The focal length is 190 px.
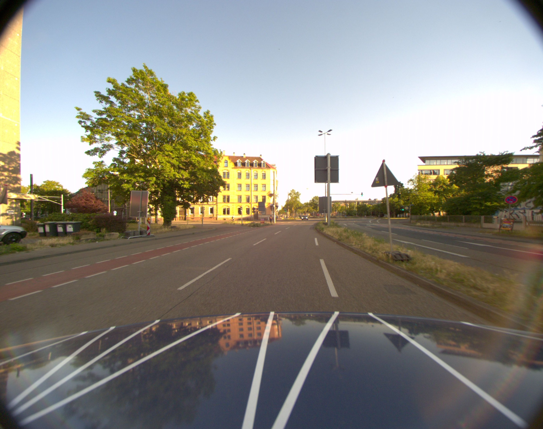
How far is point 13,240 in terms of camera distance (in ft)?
31.9

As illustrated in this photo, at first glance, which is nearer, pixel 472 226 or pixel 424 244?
pixel 424 244

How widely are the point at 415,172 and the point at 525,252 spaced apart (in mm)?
34178

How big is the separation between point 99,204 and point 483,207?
4010 centimetres

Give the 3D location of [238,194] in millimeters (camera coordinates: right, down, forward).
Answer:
(-9918, -6252, 55044)

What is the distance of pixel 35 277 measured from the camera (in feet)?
19.3

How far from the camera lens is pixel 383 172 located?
18.3ft

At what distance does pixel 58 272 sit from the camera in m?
6.27

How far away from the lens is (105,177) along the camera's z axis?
18376 millimetres

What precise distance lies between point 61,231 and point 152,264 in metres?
11.3

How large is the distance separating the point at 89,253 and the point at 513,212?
48162 mm

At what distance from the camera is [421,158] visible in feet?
230

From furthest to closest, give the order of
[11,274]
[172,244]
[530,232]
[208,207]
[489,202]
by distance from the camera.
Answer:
[208,207] > [489,202] > [530,232] > [172,244] > [11,274]

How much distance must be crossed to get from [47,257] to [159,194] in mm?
16334

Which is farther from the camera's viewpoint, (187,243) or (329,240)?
(187,243)

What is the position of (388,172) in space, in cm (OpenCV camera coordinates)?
(339, -129, 557)

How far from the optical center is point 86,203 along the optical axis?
59.1ft

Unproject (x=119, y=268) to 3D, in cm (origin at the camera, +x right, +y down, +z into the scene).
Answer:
(-526, 178, 656)

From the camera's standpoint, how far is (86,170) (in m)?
18.6

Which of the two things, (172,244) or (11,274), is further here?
(172,244)

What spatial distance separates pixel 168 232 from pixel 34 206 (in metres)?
31.6

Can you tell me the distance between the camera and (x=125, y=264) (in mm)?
7166

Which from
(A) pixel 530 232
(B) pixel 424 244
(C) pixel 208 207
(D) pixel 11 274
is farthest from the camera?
(C) pixel 208 207
